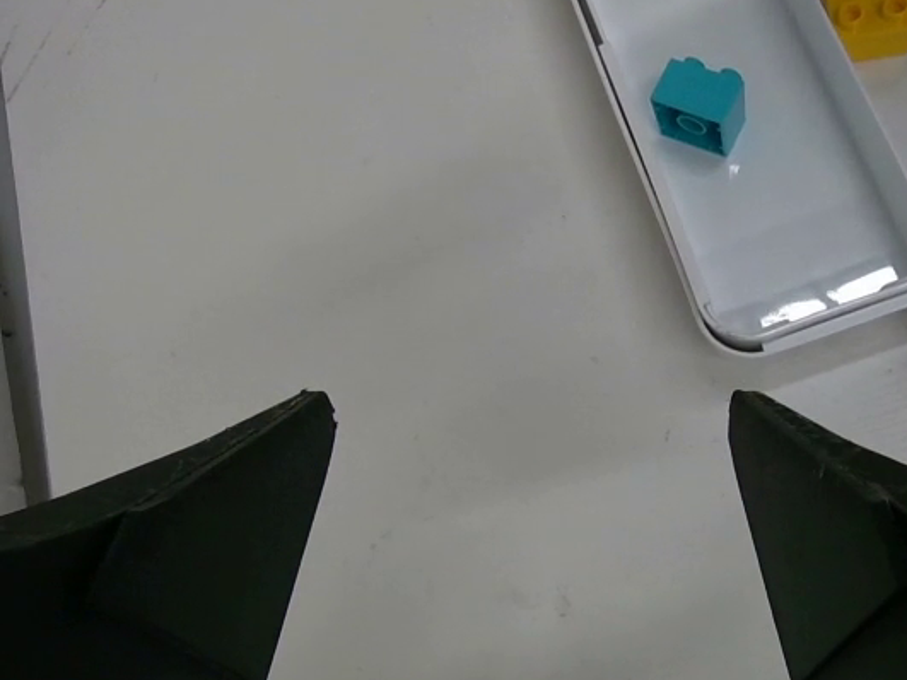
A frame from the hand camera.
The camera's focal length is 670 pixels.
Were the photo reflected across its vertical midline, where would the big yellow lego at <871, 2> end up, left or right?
left
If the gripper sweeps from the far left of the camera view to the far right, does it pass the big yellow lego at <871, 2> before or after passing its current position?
after
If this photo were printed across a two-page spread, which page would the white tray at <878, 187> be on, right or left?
right
